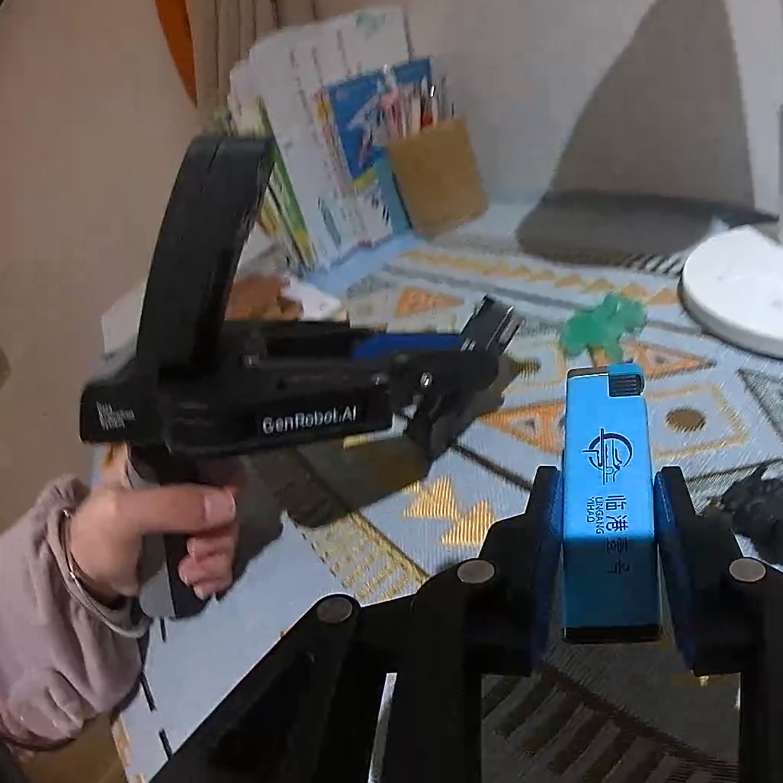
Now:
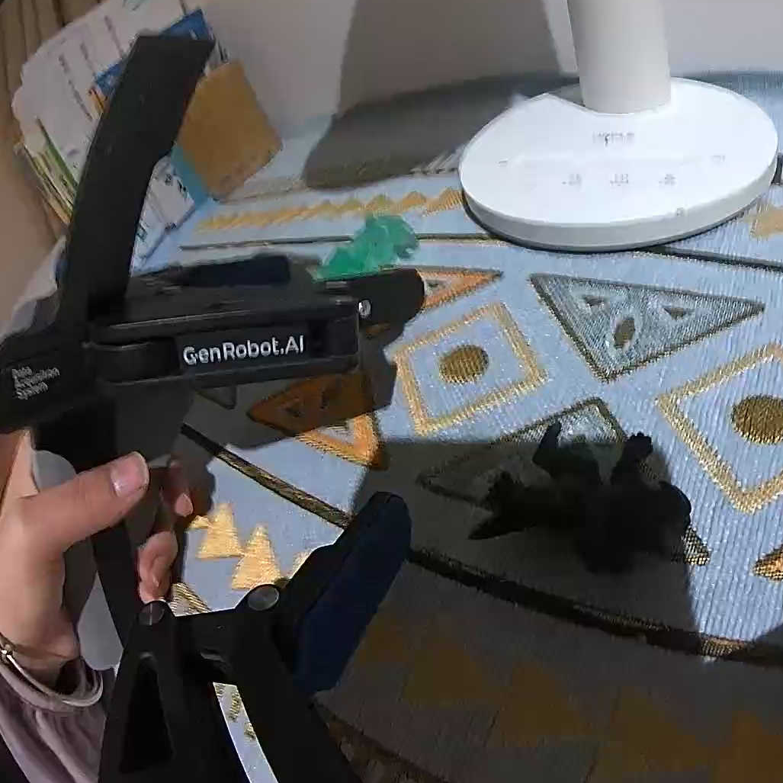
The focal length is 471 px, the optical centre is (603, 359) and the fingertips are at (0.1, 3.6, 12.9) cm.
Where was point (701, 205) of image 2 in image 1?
out of view
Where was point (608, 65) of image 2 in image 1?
out of view
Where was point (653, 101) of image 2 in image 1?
out of view
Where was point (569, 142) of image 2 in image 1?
[771, 273]
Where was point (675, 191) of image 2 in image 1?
out of view
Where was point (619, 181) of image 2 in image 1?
out of view
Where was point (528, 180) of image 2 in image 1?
[741, 296]
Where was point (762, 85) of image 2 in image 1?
out of view
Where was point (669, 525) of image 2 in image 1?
out of view
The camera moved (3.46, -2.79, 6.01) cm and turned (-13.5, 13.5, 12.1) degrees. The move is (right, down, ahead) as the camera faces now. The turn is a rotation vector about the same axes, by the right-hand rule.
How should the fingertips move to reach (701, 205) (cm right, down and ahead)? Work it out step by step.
In image 1: out of view, so can't triangulate
Estimated depth ≈ 16.6 cm
Right of the camera ≈ 3.6 cm
Down from the camera ≈ -5.8 cm
Offset = (right, down, depth) - fingertips = (3.6, -5.8, 16.6) - (0.1, 3.6, 12.9) = (3.5, -9.4, 3.7) cm
Between the fingers? no
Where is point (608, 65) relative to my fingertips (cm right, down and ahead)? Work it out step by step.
In image 1: out of view, so can't triangulate
Estimated depth ≈ 20.2 cm
Right of the camera ≈ 0.3 cm
Down from the camera ≈ -14.7 cm
Offset = (right, down, depth) - fingertips = (0.3, -14.7, 20.2) - (0.1, 3.6, 12.9) = (0.2, -18.3, 7.3) cm
Between the fingers? no
